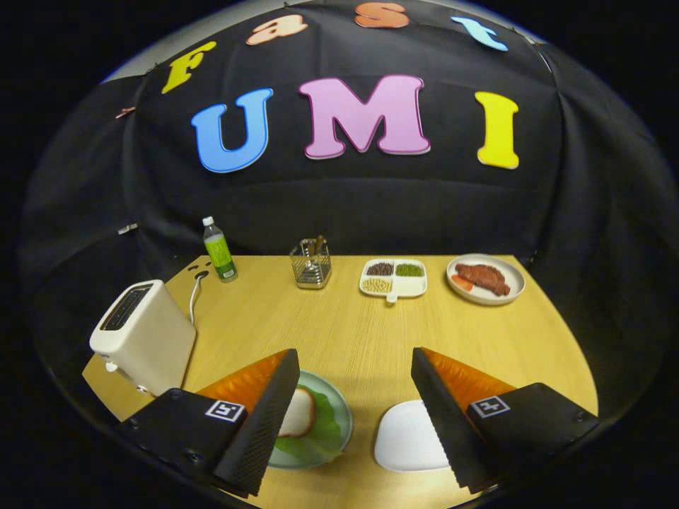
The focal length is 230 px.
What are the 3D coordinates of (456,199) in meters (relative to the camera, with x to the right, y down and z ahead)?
(0.339, -0.191, 0.601)

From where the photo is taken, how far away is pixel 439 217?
64.1 cm

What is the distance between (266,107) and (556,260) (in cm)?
112.1

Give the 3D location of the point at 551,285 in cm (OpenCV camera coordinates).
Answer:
(75.3, 11.7, 56.3)

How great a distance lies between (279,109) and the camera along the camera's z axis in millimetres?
553

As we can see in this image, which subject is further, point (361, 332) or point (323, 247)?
point (323, 247)

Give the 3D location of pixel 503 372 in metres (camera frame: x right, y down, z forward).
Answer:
(0.253, 0.213, 0.249)

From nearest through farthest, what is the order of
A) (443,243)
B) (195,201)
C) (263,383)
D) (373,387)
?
(263,383), (373,387), (443,243), (195,201)

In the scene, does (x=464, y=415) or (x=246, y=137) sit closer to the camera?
(x=464, y=415)

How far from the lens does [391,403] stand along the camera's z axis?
25.6 centimetres

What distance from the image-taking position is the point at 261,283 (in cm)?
61.9

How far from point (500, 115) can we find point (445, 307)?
25.52 inches

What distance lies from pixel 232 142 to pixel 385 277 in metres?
0.686

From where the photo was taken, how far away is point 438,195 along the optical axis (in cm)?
60.8

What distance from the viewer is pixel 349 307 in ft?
1.577

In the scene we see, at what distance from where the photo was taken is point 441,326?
0.382 meters

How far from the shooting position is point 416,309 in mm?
441

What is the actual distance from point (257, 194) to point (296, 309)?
46.0 cm

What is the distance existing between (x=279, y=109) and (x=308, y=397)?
0.798m

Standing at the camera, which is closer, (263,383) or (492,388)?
(492,388)

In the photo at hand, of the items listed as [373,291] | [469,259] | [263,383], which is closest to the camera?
[263,383]

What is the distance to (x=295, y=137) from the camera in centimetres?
59.5

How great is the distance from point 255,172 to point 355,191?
332mm
